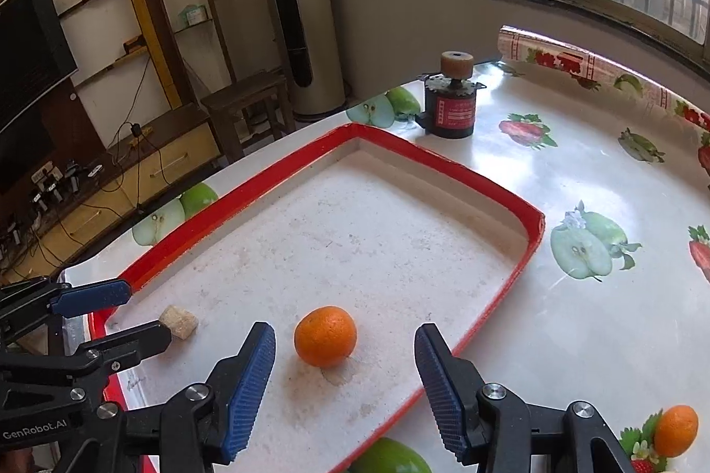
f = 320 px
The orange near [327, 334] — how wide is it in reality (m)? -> The orange near [327, 334] measures 0.04 meters across.
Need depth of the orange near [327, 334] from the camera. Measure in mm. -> The orange near [327, 334] appears at a camera distance of 163 millimeters.
